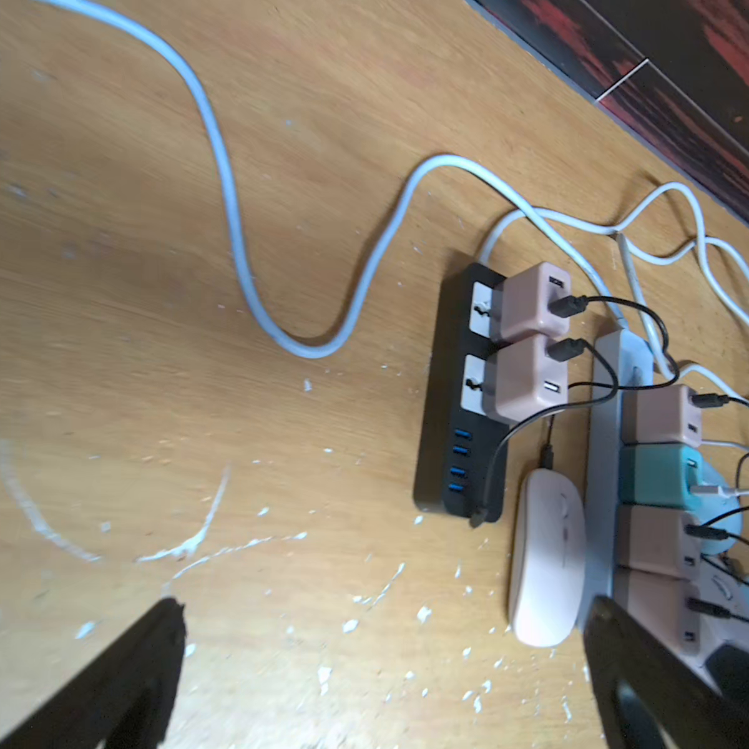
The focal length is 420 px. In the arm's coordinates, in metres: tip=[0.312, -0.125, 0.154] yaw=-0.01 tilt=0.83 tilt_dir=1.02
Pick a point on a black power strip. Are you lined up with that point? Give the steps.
Black power strip: pixel (449, 467)
Going straight down, the gripper lands at: (238, 537)
Error right in the picture ≈ 0.115 m
Error up in the picture ≈ 0.035 m
Picture right, in the arm's axes = (cos(yaw), sin(yaw)) = (cos(-0.01), sin(-0.01)) = (1.000, -0.010)
Picture up, in the arm's axes = (-sin(yaw), cos(yaw)) = (0.010, 1.000)
Move = error right × picture right + error up × picture up = 0.115 × (1.000, -0.010) + 0.035 × (0.010, 1.000) = (0.115, 0.034) m
Target = tip + move = (0.312, -0.125) + (0.115, 0.034) = (0.427, -0.091) m
Distance to move = √(0.115² + 0.034²) = 0.120 m
Lined up (within 0.02 m)? 0.120 ≥ 0.02, so no
